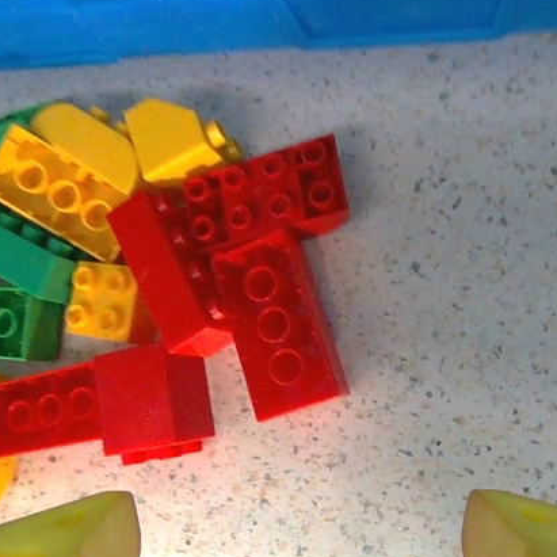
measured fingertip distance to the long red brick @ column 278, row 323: 10.4 centimetres.
